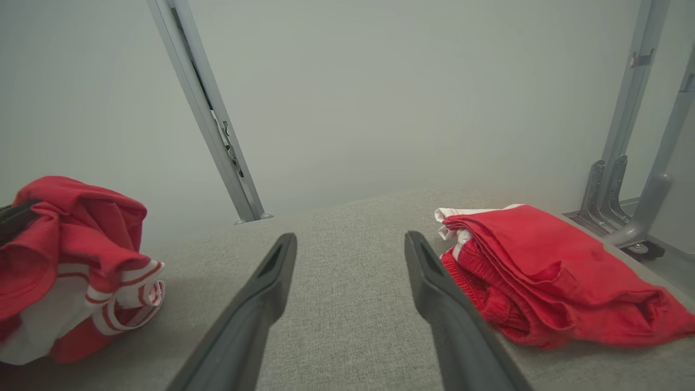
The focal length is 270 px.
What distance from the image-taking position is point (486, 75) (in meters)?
0.615

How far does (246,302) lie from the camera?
7.5cm

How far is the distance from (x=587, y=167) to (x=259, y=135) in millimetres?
896

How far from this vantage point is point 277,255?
0.307 ft

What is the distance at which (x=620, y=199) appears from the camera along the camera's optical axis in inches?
30.45

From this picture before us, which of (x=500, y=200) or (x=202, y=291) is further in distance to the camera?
(x=500, y=200)

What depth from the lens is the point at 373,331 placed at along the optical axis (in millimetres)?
223

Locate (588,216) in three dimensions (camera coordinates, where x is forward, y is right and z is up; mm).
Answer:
(787, 732, 0)

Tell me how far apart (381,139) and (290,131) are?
8.99 inches

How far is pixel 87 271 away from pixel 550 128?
904 mm

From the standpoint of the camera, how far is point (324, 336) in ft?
0.741

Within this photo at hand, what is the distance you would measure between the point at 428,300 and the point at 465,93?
68.8 cm

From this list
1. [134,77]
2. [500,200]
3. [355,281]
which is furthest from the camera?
[134,77]

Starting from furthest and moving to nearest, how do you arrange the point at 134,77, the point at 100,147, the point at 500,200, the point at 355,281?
the point at 100,147, the point at 134,77, the point at 500,200, the point at 355,281

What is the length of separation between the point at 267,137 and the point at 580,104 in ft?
2.585

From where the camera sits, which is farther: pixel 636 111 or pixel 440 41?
pixel 636 111

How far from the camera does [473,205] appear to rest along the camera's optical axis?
1.272ft

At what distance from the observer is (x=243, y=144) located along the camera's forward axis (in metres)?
0.675

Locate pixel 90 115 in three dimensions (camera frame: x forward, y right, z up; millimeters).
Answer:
(607, -599, 237)

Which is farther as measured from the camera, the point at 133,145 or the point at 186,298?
the point at 133,145

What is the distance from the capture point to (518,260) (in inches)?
7.97

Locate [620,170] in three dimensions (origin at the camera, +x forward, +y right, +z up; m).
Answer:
(0.722, 0.773, 0.131)

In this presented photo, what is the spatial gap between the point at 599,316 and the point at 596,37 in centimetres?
74.7
